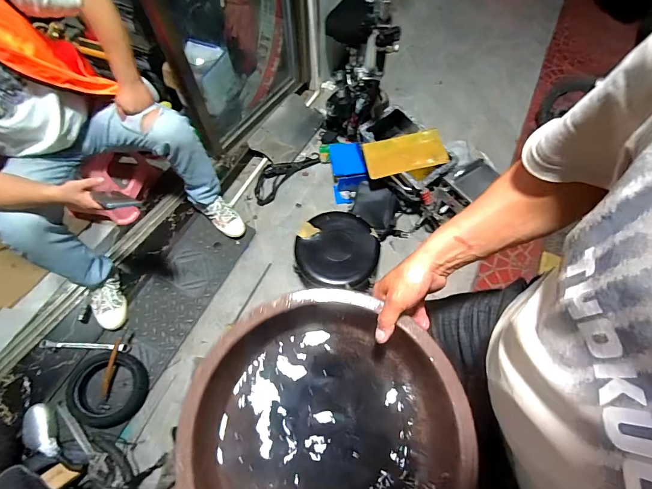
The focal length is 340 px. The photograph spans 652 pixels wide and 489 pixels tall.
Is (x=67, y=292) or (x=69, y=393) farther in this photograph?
(x=67, y=292)

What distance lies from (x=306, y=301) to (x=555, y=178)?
13.76 inches

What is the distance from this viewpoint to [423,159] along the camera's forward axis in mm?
1372

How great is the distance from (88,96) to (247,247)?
73.6 centimetres

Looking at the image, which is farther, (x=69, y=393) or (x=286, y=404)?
(x=69, y=393)

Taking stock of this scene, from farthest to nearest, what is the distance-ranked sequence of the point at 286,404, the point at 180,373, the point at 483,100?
the point at 483,100, the point at 180,373, the point at 286,404

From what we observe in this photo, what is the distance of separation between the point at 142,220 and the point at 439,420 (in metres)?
1.403

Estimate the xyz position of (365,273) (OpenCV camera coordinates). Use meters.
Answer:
(0.137, 0.102, 1.196)

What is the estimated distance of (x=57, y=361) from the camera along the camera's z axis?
46.92 inches

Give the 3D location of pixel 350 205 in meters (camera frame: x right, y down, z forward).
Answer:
(0.110, -0.177, 1.526)

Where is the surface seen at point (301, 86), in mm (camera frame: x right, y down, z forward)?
(-135, -863, 1860)

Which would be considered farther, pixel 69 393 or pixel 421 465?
pixel 69 393

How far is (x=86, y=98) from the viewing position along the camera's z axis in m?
1.030

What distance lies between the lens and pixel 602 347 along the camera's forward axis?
247 mm

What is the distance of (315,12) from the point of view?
1.595 meters

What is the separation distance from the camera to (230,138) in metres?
1.607

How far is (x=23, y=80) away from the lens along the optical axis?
892mm

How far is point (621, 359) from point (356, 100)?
1.388m

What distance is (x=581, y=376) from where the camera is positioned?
267 millimetres

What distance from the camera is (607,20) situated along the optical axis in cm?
206.1

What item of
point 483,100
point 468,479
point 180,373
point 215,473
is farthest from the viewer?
point 483,100

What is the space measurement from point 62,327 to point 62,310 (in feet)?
0.224

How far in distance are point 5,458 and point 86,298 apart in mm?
511
